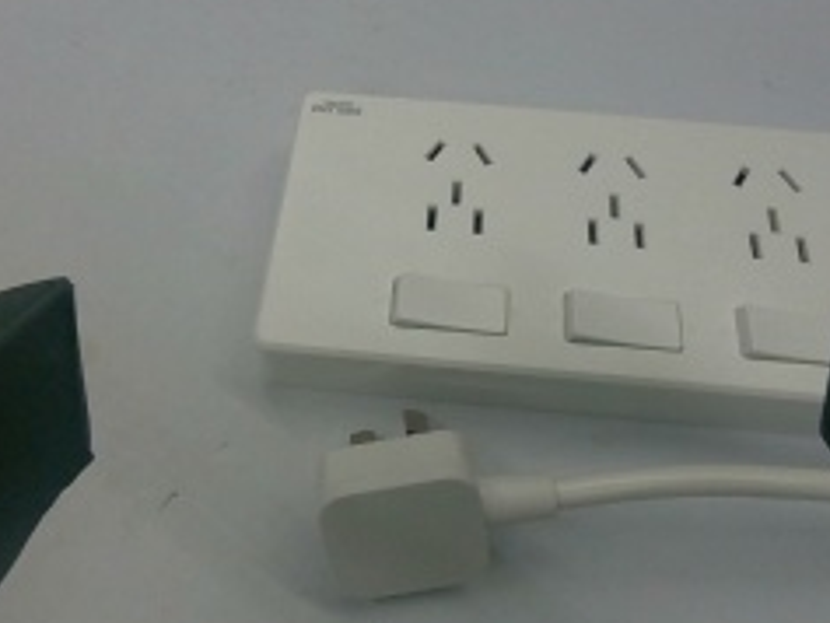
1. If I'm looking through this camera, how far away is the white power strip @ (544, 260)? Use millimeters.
The camera is 203 mm from the white power strip @ (544, 260).
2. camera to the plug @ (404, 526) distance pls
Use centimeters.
The camera is 16.4 cm from the plug @ (404, 526).
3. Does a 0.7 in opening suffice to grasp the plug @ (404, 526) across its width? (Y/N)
N
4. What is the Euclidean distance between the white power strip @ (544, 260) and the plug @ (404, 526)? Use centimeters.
Close to 7.9 cm.
